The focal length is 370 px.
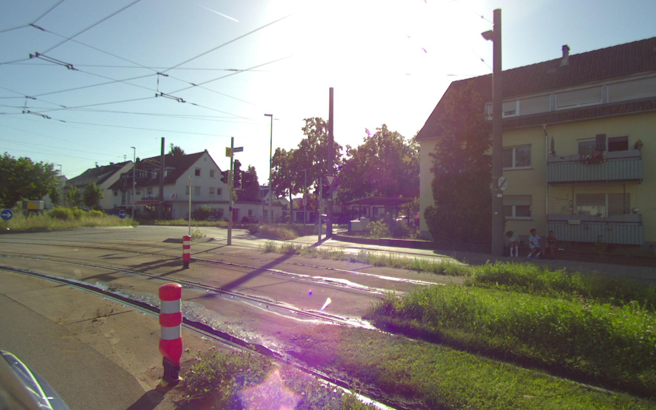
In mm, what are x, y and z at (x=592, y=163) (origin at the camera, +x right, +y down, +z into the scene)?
(12291, -1894, 17090)

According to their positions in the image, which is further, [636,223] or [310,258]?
[636,223]

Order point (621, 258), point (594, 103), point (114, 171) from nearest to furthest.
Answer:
point (621, 258) < point (594, 103) < point (114, 171)

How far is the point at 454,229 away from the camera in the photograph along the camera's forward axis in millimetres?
17778

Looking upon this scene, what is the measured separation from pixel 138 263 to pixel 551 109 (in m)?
20.7

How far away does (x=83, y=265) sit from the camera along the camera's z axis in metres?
9.87

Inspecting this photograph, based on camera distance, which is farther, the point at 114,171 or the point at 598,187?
the point at 114,171

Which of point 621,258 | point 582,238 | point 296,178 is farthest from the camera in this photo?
point 296,178

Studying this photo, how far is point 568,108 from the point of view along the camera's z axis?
19.2 metres

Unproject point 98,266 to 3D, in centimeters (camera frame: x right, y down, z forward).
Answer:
(-599, 155, 963)

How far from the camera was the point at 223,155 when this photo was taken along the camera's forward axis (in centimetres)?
1496

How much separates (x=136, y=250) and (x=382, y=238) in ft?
47.0

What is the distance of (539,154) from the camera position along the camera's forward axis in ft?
64.9

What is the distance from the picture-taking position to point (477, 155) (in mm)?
17815

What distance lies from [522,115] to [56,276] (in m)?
21.9

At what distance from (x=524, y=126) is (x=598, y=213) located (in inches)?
216

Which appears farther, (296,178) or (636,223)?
(296,178)

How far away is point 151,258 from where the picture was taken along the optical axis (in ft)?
36.8

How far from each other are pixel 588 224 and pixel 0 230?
2970cm

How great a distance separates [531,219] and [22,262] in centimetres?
2179

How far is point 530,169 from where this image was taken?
2007cm

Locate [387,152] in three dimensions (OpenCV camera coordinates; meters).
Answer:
(7.47, -6.43, 45.89)

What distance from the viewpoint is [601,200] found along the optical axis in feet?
59.3
